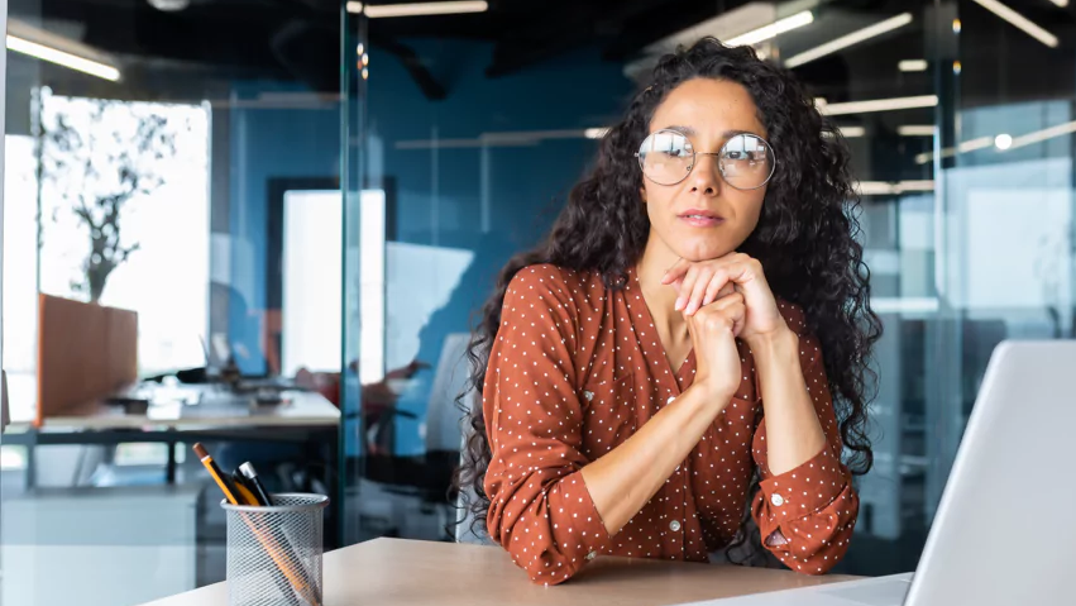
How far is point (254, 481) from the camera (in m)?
1.051
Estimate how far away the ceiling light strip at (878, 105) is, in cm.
365.2
